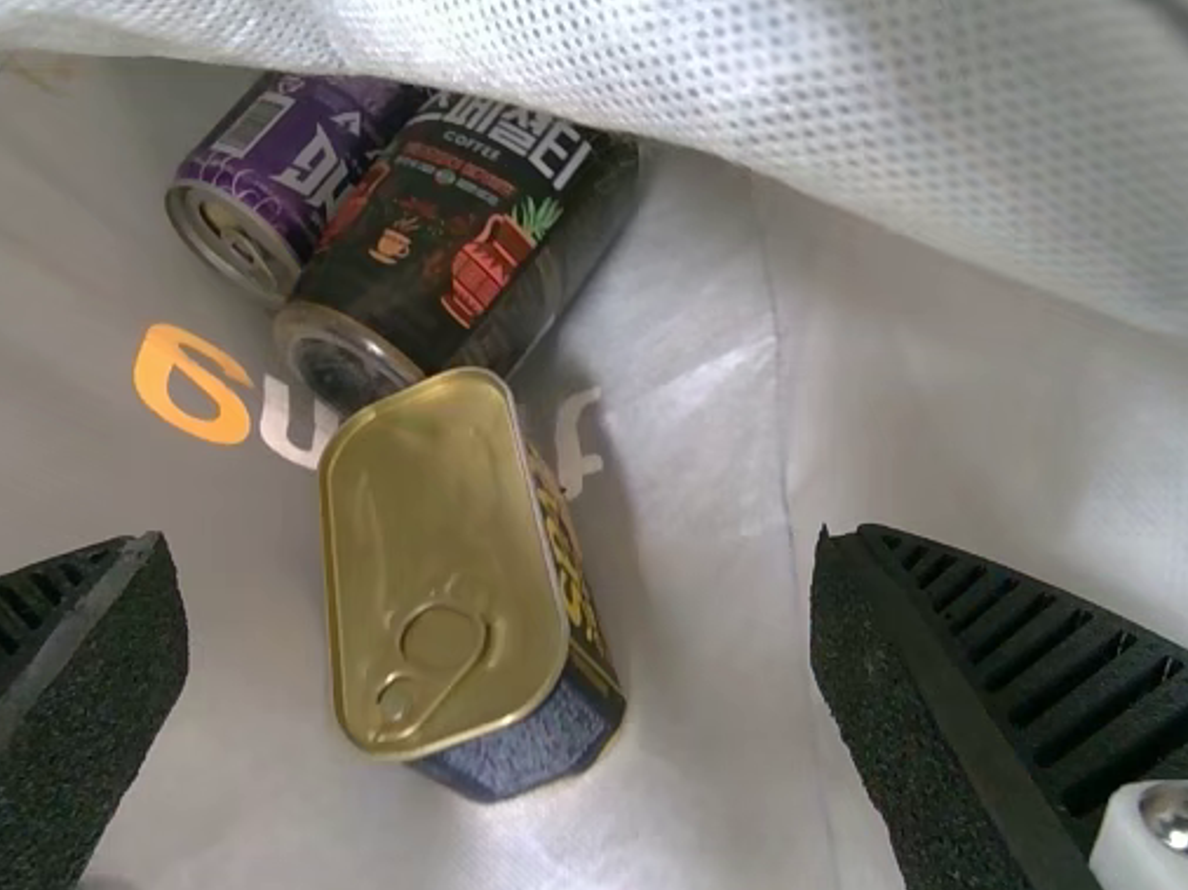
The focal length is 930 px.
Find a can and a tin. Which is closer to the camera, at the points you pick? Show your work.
Can: pixel (294, 144), depth ≈ 27.2 cm
Tin: pixel (428, 567), depth ≈ 21.7 cm
Compare the depths: 21.7 < 27.2
Closer: tin
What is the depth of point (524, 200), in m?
0.263
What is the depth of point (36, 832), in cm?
8.0
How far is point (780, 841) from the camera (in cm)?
24.5
